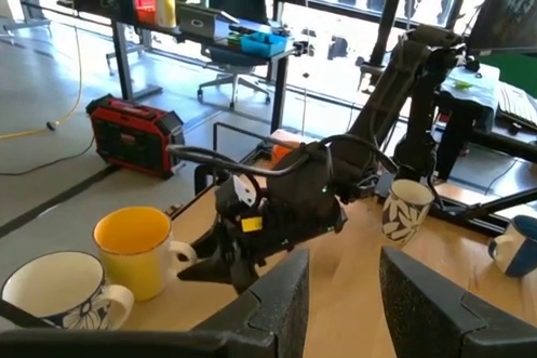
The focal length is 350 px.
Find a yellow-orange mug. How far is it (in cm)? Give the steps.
Location: (133, 221)
Opposite edges: (111, 212), (165, 284)
Apparent size = √((165 − 111)² + (284 − 212)²) = 90 px
Physical size ≈ 11.2 cm
Distance from the camera = focal length × physical size / apparent size = 350 × 11.2 / 90 = 43.6 cm
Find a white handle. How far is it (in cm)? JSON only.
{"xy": [121, 297], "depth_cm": 35.0}
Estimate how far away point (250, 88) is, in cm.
350.5
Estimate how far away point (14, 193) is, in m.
1.79
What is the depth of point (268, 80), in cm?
345.2
